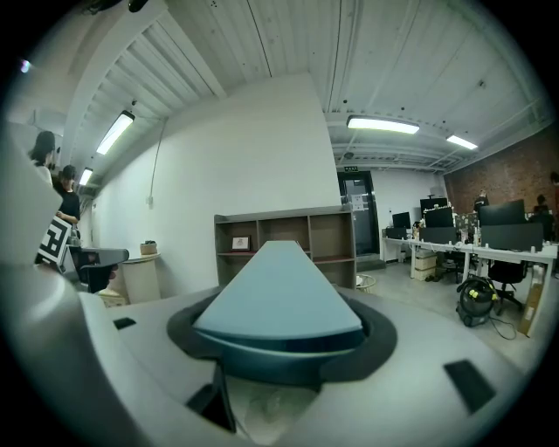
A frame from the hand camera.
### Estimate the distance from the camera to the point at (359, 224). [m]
3.289 m.

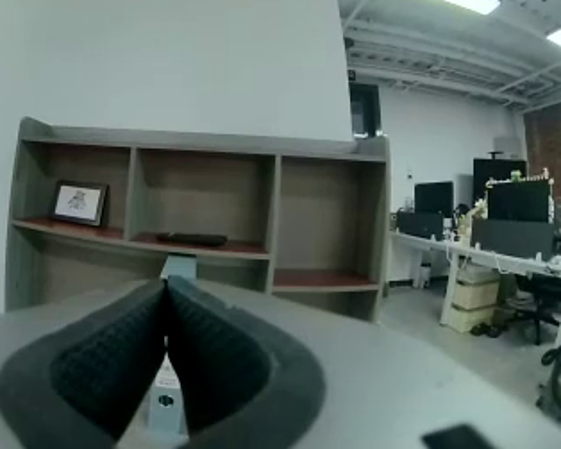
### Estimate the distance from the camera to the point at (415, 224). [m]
3.369 m.

